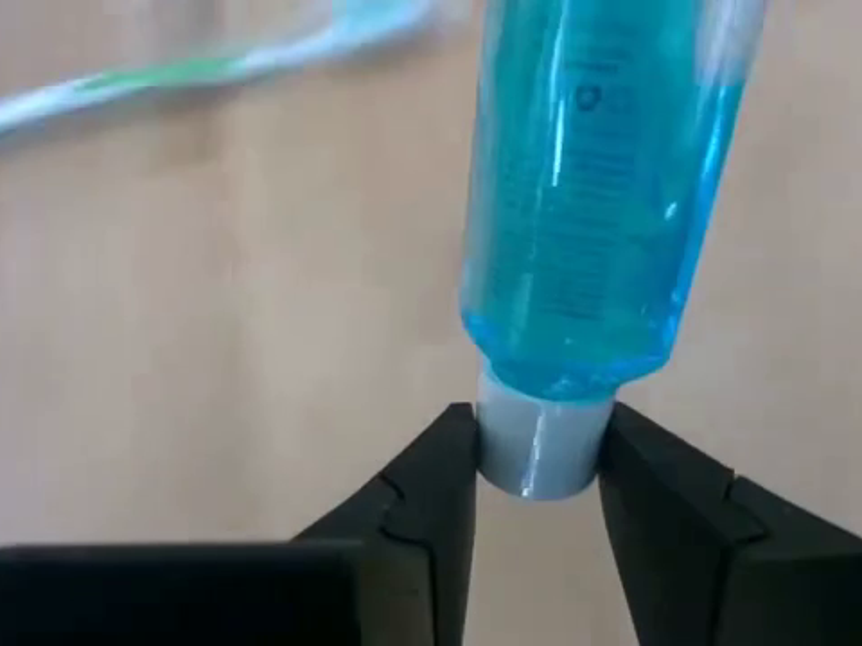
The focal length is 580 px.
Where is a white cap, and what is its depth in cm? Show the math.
Pixel: (541, 436)
Edge pixels: (481, 428), (597, 455)
Size in the image = √((597 − 481)² + (455 − 428)²) = 119 px
True size ≈ 1.8 cm
Distance = focal length × true size ÷ size in the image = 580 × 1.8 ÷ 119 = 8.8 cm
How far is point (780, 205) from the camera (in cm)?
15.8
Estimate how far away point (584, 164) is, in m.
0.06
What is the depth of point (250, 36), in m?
0.20
